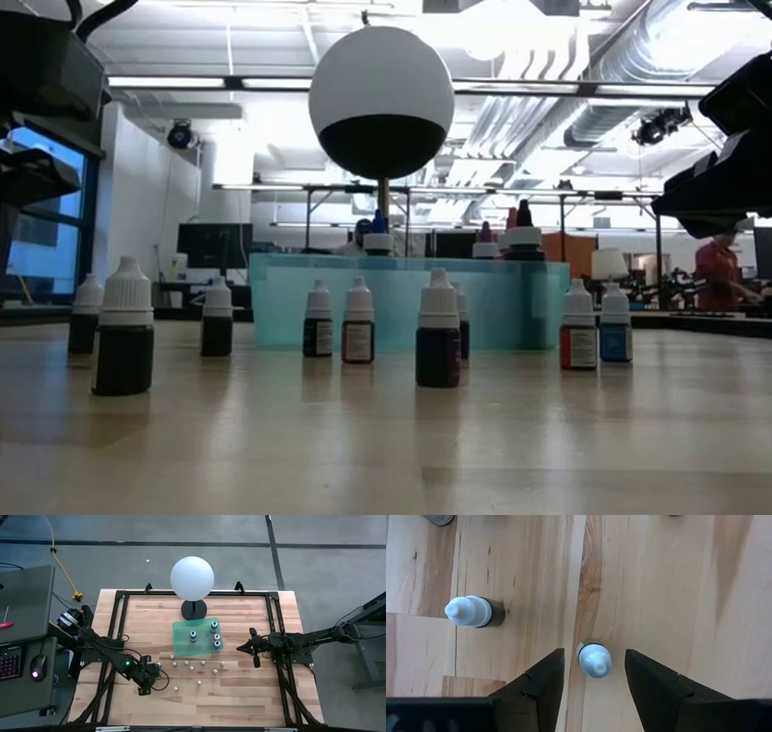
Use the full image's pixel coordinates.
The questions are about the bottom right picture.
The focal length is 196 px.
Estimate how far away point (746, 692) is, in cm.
14.7
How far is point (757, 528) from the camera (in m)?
0.15
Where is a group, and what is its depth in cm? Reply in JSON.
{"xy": [593, 660], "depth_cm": 9.8}
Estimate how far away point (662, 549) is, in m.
0.14
